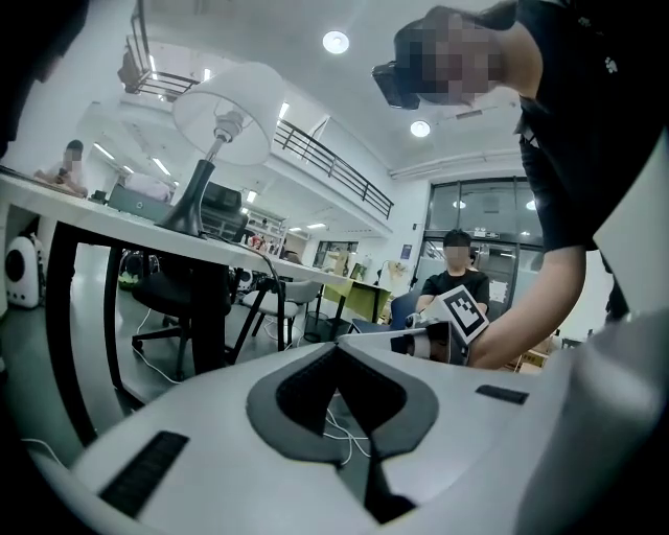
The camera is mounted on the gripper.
Operator: Not the pixel distance, the real one: how far is the surface at (383,233) from the surface at (323,153)?
A. 1.35 m B. 2.89 m
Robot: B. 2.89 m
Operator: what is distance between the surface at (333,321) and the surface at (277,162)
A. 5.30 m B. 3.08 m
Robot: B. 3.08 m
Operator: The surface at (383,233) further away than the surface at (352,203)?
A. Yes B. No
Robot: A. Yes
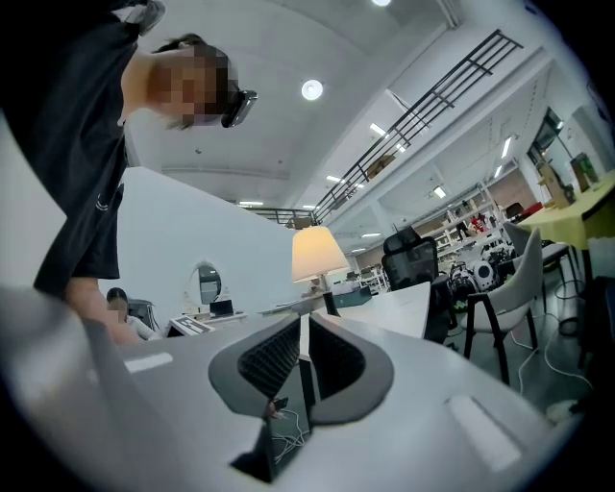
Operator: Not the pixel distance, the real one: how far is the surface at (254,244) from the surface at (265,180)?
A. 3.95 m B. 8.24 m
Robot: A. 3.95 m
Operator: what is distance between the surface at (353,225) and the surface at (351,209)
A. 0.55 m B. 1.46 m C. 0.89 m
Robot: C. 0.89 m
Operator: The surface at (351,209) further away than the surface at (353,225)?
A. Yes B. No
Robot: B. No
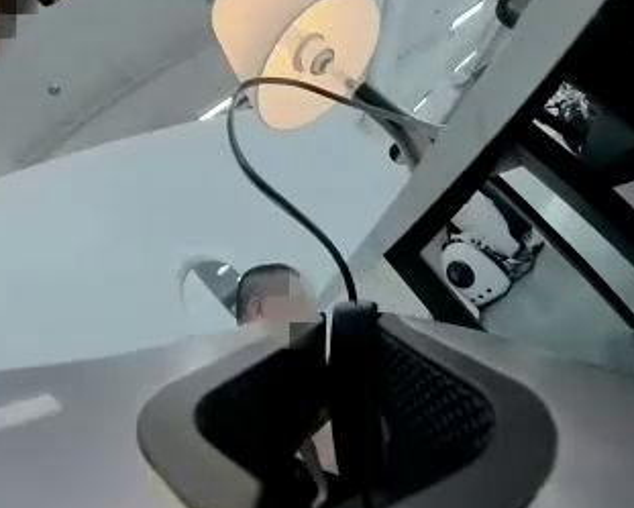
Operator: Not the pixel distance, the real one: how far is the surface at (594,276) from the surface at (111,217)?
A. 1.46 m B. 0.42 m C. 2.73 m D. 0.78 m
Robot: C. 2.73 m
Operator: what is distance between the surface at (139,76) and the surface at (206,237)
A. 4.25 m B. 2.34 m
Robot: A. 4.25 m
Operator: The surface at (594,276) further away than the surface at (227,258)?
A. No B. Yes
Robot: A. No
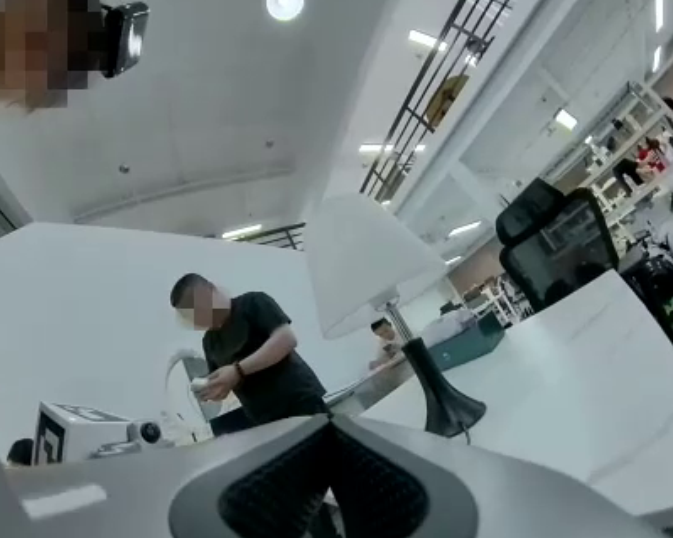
Operator: Not the pixel distance, the real one: how far is the surface at (505,176) from the surface at (351,120)?
A. 3.09 m B. 6.31 m C. 12.88 m D. 1.51 m
Robot: A. 3.09 m
Operator: what is distance between the surface at (437,191) and the surface at (402,269)
A. 3.68 m B. 6.59 m C. 11.80 m D. 21.11 m
Robot: A. 3.68 m
Operator: The surface at (452,71) further away than the surface at (326,329)?
A. No B. Yes
Robot: B. Yes
